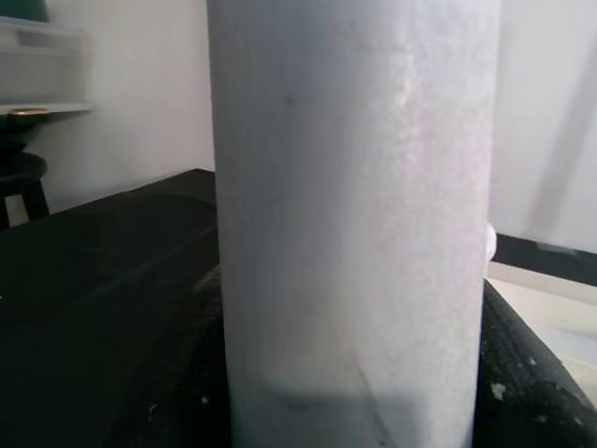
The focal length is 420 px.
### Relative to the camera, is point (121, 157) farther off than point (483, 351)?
yes

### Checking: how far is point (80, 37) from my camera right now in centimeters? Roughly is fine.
84 centimeters

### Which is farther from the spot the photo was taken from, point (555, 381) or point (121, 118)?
point (121, 118)

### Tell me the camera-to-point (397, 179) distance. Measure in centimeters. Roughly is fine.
5 centimeters

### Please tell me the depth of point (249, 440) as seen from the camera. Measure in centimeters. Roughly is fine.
6 centimeters

